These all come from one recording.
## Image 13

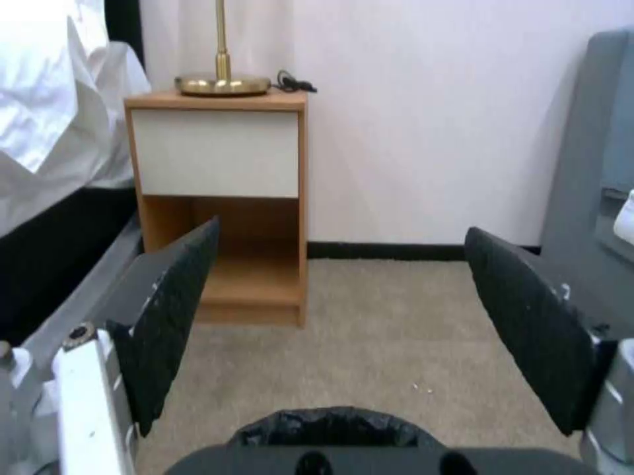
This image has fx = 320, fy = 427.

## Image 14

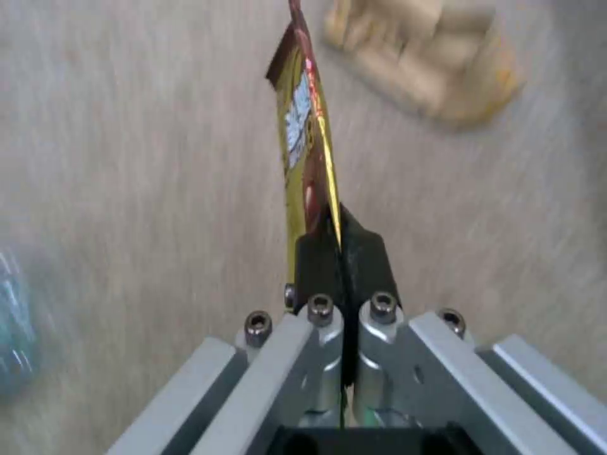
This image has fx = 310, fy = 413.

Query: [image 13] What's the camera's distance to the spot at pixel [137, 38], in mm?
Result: 941mm
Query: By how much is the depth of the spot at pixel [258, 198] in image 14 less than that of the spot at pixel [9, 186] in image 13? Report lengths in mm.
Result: 183mm
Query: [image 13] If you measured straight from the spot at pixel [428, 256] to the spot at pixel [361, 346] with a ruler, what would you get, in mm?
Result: 467mm
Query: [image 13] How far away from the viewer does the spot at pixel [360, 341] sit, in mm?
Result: 829mm
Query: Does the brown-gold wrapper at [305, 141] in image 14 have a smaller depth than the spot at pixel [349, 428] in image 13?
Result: yes
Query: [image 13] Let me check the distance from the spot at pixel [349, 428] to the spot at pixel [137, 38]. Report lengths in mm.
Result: 1025mm
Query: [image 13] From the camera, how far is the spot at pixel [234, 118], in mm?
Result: 697mm
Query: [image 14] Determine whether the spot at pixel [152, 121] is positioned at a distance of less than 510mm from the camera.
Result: yes
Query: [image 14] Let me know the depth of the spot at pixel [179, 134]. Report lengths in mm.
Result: 275mm
